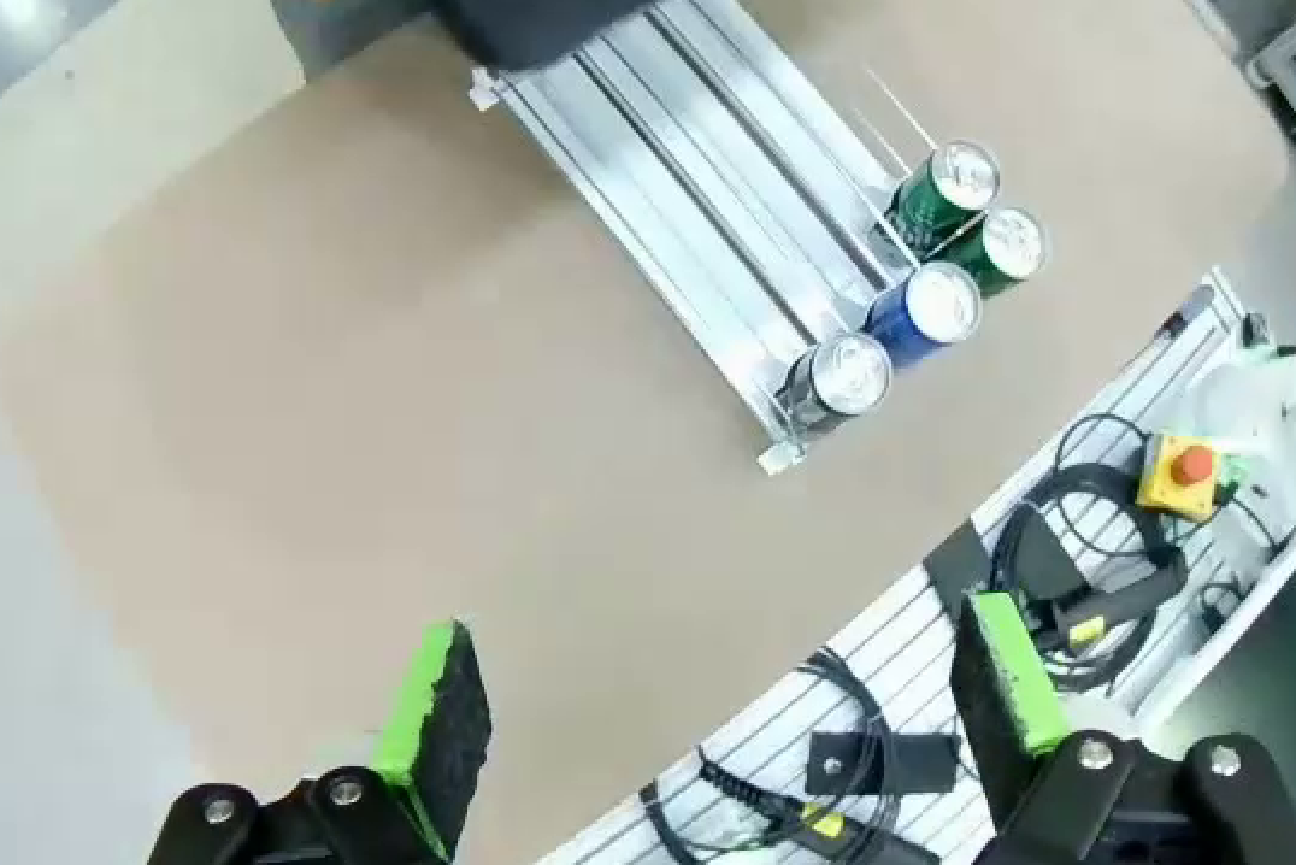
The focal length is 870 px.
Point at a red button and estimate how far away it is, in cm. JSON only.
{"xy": [1196, 463], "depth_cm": 73.7}
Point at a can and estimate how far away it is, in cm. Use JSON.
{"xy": [933, 312], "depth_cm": 52.4}
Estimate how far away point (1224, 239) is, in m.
0.73
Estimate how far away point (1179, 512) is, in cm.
76.9
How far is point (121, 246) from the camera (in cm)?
61.2
